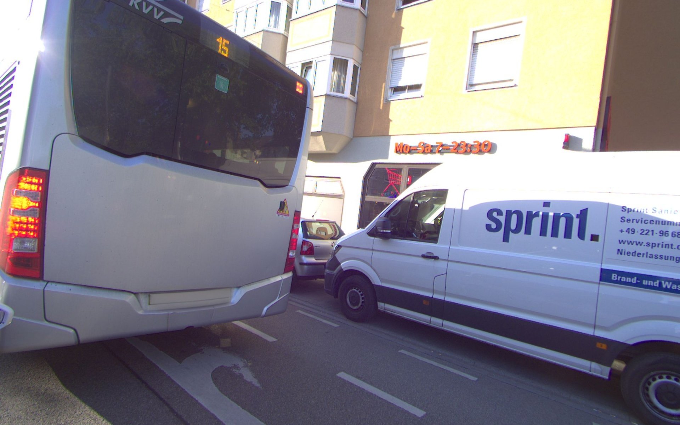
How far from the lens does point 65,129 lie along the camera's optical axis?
7.40ft

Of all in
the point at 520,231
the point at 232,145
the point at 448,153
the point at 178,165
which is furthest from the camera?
the point at 448,153

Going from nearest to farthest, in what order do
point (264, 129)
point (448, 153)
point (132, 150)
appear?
point (132, 150) → point (264, 129) → point (448, 153)

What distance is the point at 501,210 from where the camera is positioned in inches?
165

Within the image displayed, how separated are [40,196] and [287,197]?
204cm

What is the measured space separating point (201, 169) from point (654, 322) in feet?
14.2

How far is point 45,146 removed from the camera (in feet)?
7.22

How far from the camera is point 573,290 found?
367cm

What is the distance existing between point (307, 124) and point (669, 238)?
3678 millimetres

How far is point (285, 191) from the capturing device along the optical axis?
12.4 ft

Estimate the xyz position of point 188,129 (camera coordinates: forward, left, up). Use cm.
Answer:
(285, 125, 73)

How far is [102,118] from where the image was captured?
2.39m

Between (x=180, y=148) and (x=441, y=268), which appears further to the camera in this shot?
(x=441, y=268)

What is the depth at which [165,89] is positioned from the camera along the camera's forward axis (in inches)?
105

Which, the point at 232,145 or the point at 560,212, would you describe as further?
the point at 560,212

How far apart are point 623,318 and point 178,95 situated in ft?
14.7

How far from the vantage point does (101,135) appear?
241 cm

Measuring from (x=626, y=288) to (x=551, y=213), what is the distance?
969mm

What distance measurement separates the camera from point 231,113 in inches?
124

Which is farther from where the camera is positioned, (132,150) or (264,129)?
(264,129)

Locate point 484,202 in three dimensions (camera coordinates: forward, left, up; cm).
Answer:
(434, -177, 23)

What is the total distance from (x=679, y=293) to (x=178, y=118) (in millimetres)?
4562

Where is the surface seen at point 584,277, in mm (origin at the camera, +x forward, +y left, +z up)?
(3608, -2510, -555)
